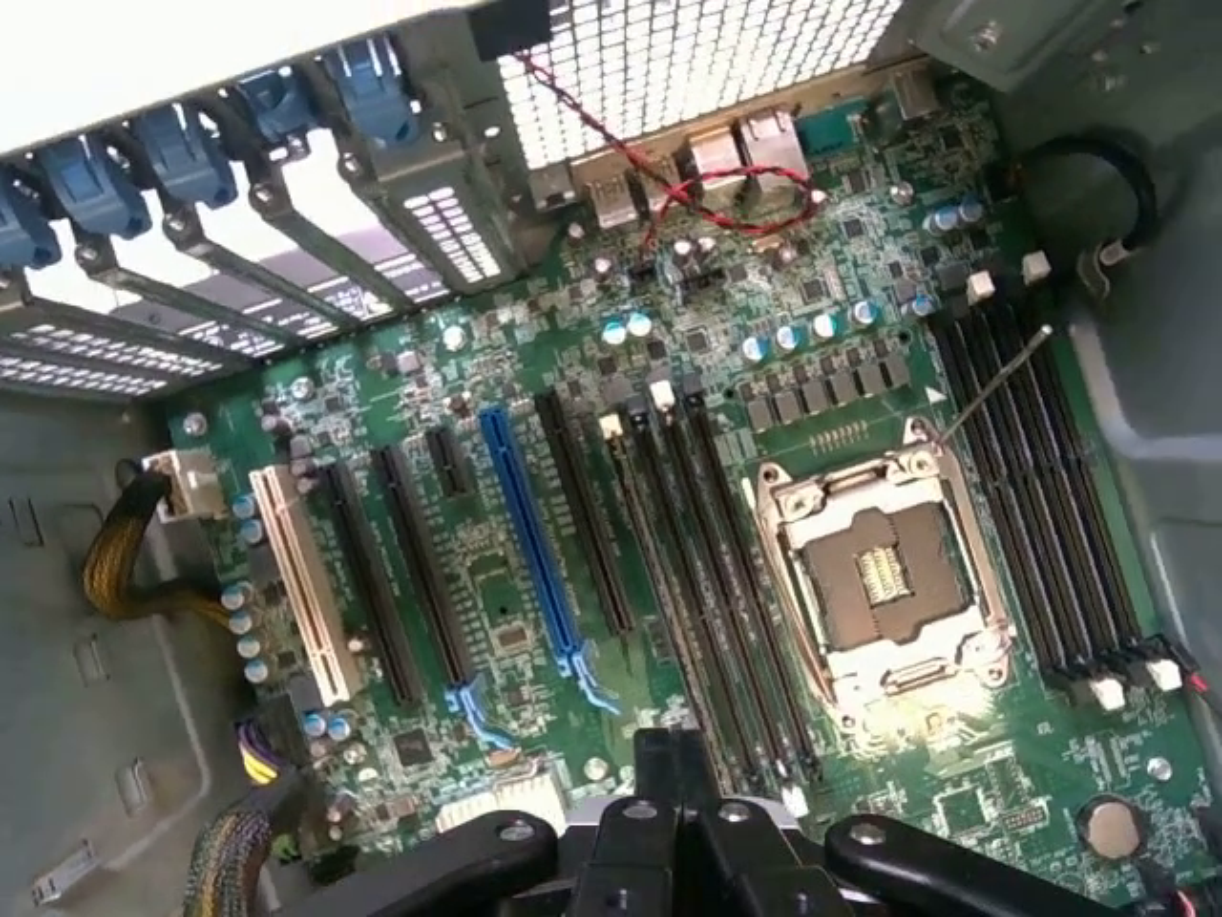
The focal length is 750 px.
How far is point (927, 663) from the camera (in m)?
0.267
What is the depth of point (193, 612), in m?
0.265
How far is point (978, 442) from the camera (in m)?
0.266
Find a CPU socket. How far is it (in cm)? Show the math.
Location: (875, 553)
Endpoints: (851, 467), (918, 690)
Apparent size = √((918 − 851)² + (690 − 467)²) = 233 px
Actual size ≈ 8.3 cm
Depth = focal length × actual size ÷ apparent size = 750 × 8.3 ÷ 233 = 26.7 cm
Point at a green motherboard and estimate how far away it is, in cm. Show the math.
Location: (613, 612)
Endpoints: (328, 718), (1006, 496)
Apparent size = √((1006 − 328)² + (718 − 496)²) = 713 px
Actual size ≈ 25.7 cm
Depth = focal length × actual size ÷ apparent size = 750 × 25.7 ÷ 713 = 27.0 cm
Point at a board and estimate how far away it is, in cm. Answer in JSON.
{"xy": [995, 772], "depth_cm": 27.1}
